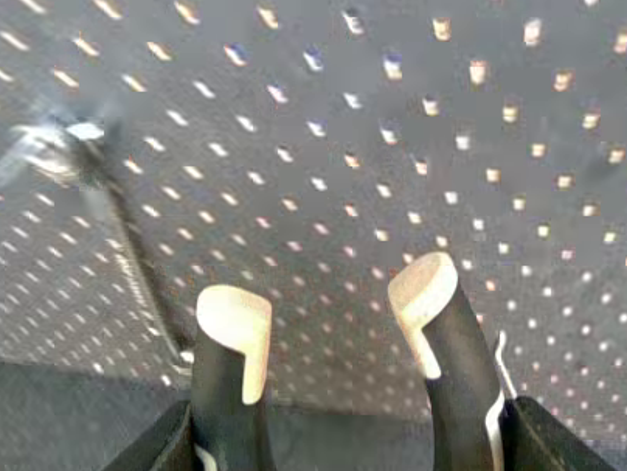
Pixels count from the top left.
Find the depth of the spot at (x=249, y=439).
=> 8.4cm
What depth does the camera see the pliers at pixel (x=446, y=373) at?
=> 8.2cm
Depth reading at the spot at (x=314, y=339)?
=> 28.4cm
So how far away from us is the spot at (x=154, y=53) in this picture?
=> 17.1cm
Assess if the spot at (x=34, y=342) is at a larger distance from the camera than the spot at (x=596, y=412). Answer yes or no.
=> yes
